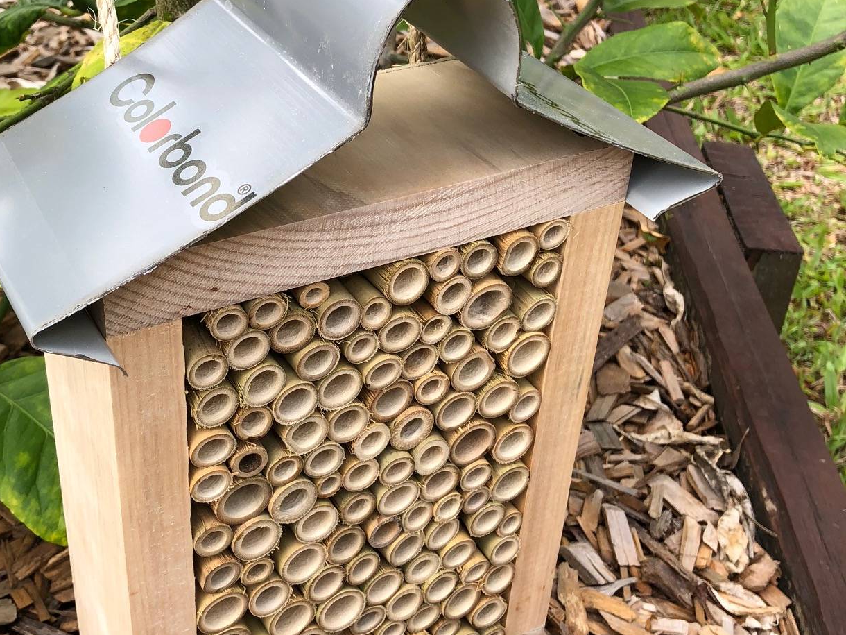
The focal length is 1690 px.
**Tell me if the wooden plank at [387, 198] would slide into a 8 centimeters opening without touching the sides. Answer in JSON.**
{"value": false}

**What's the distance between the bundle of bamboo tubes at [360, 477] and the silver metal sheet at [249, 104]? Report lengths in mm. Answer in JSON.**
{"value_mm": 174}

